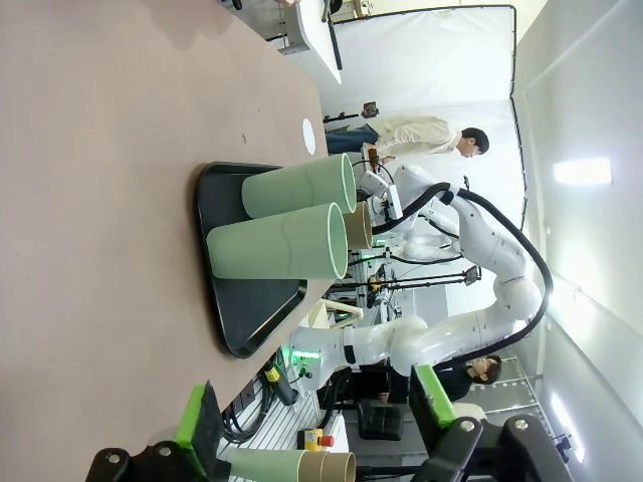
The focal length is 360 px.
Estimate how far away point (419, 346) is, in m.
0.875
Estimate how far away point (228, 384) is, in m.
0.436
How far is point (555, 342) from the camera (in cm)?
335.7
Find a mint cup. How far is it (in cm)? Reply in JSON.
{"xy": [323, 181], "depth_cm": 46.0}
